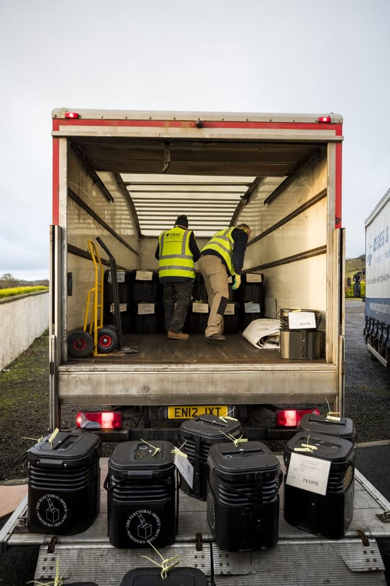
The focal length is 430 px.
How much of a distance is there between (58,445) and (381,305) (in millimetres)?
6131

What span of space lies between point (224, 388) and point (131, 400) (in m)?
0.66

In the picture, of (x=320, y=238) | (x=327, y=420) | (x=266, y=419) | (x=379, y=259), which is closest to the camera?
(x=327, y=420)

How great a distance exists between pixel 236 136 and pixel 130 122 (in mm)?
799

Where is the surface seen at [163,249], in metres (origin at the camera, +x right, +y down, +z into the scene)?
(-0.40, -0.53, 5.33)

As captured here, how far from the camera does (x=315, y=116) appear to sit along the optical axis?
3.26 m

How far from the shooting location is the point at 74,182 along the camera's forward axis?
3906 millimetres

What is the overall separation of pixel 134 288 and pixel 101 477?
3.45 m

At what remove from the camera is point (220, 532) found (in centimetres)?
222

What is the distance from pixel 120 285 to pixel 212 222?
122 inches

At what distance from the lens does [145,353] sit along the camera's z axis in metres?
4.03

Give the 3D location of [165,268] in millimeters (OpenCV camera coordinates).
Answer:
(-364, -297, 5309)

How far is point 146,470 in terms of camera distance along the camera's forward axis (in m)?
2.27

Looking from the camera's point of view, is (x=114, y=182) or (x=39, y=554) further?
(x=114, y=182)

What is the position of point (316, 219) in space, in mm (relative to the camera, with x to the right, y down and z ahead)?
(1086, -656, 3850)

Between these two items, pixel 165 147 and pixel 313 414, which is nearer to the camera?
pixel 313 414

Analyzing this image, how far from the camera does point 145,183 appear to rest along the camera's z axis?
21.8 ft

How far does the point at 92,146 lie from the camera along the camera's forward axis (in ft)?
13.3

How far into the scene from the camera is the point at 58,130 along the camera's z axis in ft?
10.4

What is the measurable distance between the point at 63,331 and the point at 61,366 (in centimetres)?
27

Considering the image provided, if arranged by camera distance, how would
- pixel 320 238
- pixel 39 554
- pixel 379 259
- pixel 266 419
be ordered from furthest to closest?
pixel 379 259
pixel 266 419
pixel 320 238
pixel 39 554

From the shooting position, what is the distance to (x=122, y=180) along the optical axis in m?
6.57

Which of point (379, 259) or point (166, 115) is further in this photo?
point (379, 259)
